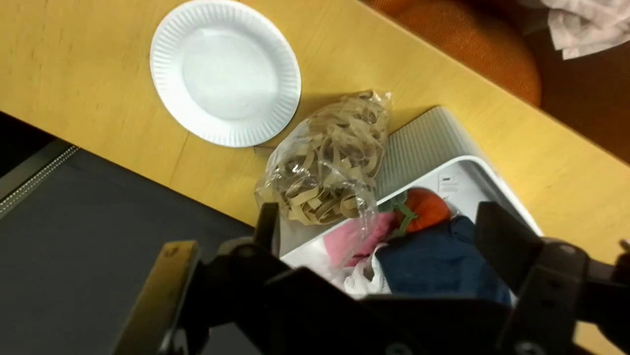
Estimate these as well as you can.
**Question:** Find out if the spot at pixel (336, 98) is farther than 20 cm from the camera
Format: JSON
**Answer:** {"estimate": true}

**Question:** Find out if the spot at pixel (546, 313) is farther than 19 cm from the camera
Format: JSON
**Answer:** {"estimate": false}

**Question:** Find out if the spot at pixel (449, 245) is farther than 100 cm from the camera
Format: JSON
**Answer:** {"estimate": false}

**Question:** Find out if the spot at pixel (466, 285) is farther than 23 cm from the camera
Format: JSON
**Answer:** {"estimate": true}

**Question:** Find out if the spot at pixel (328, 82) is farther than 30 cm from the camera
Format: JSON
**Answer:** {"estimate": true}

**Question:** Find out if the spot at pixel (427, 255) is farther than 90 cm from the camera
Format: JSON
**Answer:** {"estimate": false}

